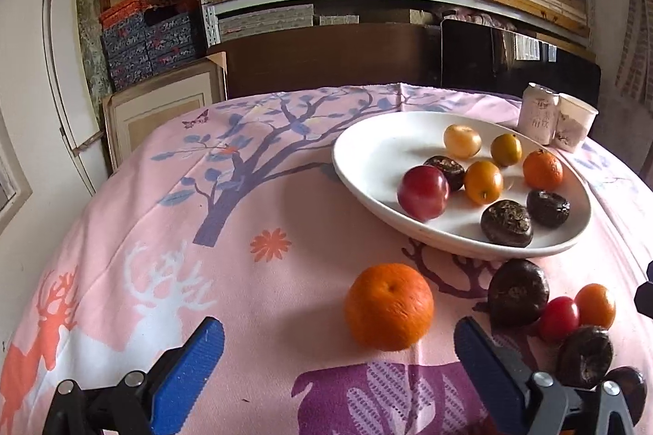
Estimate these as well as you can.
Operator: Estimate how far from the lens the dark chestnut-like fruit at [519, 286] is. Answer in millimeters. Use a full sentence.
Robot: Seen from the camera, the dark chestnut-like fruit at [519, 286] lies at a depth of 143 millimetres.
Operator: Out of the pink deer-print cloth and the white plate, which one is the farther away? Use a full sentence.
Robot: Of the pink deer-print cloth and the white plate, the one farther from the camera is the white plate.
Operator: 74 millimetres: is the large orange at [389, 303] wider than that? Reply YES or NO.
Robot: NO.
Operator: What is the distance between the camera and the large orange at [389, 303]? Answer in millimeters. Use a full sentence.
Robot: From the viewpoint of this photo, the large orange at [389, 303] is 128 millimetres away.
